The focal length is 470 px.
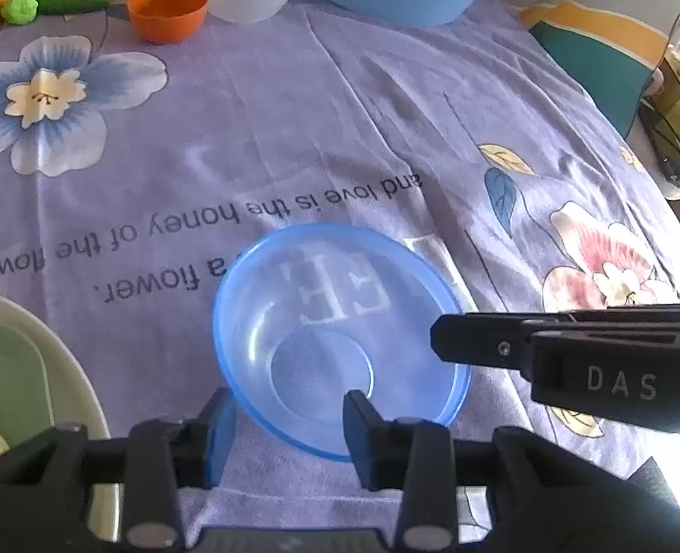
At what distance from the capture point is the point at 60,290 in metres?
0.21

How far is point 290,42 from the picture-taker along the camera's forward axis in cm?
36.7

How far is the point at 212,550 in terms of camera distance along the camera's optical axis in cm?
5.5

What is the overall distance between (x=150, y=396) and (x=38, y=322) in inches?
2.44

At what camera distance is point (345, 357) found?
0.628ft

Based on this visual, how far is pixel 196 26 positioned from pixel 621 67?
1.847 feet

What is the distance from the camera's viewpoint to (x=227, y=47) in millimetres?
344

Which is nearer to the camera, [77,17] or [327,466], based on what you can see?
[327,466]

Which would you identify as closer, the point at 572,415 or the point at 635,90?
the point at 572,415

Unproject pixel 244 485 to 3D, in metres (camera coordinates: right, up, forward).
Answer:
(-0.040, -0.091, 0.187)

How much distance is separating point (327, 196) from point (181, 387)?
145mm

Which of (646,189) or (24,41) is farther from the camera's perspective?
(646,189)

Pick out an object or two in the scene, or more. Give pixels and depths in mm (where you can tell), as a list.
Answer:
- orange bowl (169, 12)
- purple floral cloth (220, 133): 291 mm
- blue bowl (338, 338): 193 mm

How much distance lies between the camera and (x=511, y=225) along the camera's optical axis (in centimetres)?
31.4

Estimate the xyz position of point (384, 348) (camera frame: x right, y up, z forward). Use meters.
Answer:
(0.019, -0.030, 0.193)

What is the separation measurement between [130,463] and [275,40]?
37.4 centimetres

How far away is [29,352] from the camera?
6.73 inches

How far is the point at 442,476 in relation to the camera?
7.9 cm
